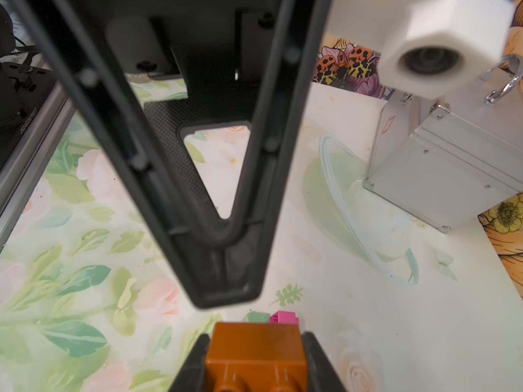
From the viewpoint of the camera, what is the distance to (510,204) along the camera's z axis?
1.499 feet

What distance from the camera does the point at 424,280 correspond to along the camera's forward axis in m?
0.40

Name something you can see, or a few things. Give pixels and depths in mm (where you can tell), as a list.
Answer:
- clear dish [367,211]
- orange brick [257,364]: 75 mm

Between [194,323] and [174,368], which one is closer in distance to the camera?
[174,368]

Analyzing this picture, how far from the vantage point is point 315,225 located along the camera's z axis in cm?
38.5

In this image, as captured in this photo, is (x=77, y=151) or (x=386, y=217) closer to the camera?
(x=77, y=151)

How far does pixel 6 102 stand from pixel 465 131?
57.0cm

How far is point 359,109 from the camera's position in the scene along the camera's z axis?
58.5 cm

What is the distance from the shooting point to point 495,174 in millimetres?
353

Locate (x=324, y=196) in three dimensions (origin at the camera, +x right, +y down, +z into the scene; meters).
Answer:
(0.102, 0.001, 0.422)

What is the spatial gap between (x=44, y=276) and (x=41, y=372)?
8.1cm

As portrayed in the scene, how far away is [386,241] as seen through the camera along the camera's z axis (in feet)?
1.35

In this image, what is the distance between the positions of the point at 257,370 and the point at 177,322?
0.740 ft

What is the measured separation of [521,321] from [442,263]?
137 millimetres

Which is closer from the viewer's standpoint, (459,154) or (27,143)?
(27,143)

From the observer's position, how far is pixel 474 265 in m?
0.44

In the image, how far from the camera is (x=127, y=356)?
24.1cm

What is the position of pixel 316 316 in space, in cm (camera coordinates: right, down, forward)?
(6.8, 13.8, 31.5)
